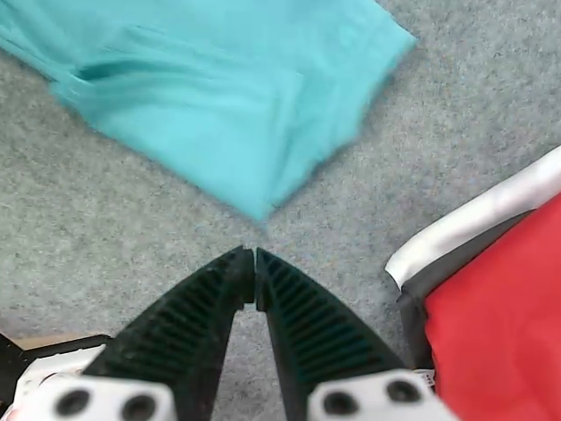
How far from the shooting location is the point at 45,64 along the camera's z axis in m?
0.218

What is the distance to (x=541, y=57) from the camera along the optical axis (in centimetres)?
24.0

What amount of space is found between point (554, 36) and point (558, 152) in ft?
0.227

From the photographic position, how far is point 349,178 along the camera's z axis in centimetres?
25.2

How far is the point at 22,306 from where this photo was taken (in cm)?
25.8

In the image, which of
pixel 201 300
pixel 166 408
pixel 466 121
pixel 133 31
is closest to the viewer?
pixel 166 408

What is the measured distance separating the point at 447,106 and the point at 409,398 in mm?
207

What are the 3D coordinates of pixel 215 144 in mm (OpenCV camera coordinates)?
(-38, -39, 238)

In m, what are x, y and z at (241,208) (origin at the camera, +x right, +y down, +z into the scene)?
(-0.024, -0.001, 0.252)

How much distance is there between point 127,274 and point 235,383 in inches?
4.37

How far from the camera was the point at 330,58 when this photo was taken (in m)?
0.229

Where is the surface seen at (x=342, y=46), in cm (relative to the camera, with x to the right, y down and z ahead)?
(3.5, -9.2, 22.8)

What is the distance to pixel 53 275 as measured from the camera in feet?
0.833

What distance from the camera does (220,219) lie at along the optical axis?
0.831 feet

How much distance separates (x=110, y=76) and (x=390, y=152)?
0.168 meters

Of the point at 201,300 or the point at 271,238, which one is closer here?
the point at 201,300

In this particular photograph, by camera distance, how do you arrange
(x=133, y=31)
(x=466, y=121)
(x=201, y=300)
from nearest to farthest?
(x=201, y=300), (x=133, y=31), (x=466, y=121)

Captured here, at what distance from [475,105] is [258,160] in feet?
0.444

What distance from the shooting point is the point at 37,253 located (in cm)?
24.9

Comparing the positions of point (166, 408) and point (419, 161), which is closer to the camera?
point (166, 408)

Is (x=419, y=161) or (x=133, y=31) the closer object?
(x=133, y=31)

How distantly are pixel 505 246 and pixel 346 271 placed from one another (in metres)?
0.095

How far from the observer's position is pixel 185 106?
0.755ft
